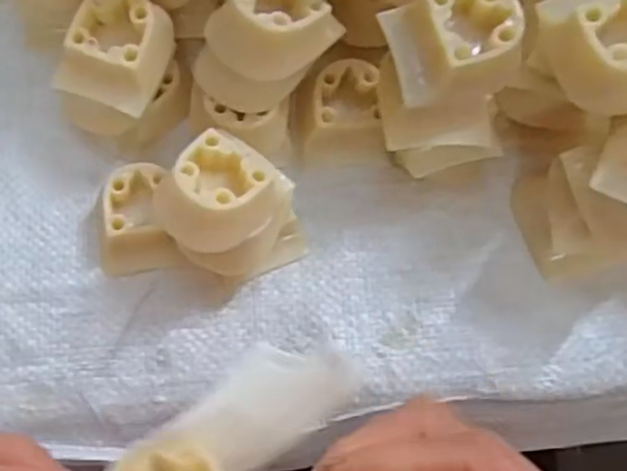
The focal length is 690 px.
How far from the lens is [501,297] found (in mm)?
296

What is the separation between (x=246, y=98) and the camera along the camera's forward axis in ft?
0.889

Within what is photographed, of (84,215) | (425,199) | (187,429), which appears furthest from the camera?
(425,199)

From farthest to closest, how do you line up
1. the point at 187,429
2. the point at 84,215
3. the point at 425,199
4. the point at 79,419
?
the point at 425,199 → the point at 84,215 → the point at 79,419 → the point at 187,429

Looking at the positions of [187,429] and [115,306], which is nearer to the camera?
[187,429]

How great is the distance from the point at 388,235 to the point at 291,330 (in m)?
0.057

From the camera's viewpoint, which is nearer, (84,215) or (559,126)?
(84,215)

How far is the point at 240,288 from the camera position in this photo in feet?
0.905

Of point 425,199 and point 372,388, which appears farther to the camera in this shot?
point 425,199

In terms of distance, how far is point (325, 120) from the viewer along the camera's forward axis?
298mm

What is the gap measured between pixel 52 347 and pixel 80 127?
3.77 inches

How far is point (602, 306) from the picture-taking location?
303mm

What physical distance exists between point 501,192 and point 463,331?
0.210 feet

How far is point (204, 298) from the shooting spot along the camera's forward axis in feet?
0.892

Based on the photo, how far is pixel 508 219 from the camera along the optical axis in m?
0.310

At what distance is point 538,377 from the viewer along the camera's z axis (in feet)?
0.947

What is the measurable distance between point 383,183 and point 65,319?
5.64 inches

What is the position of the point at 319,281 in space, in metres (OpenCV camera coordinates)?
(0.001, 0.019, 0.285)

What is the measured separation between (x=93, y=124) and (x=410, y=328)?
155 mm

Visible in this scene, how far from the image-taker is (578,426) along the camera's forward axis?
12.53 inches

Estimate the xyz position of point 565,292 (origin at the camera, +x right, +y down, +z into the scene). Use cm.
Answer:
(9.7, 2.5, 30.4)

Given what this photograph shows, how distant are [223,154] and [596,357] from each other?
0.546 feet

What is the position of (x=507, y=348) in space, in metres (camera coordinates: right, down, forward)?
(0.073, 0.046, 0.290)
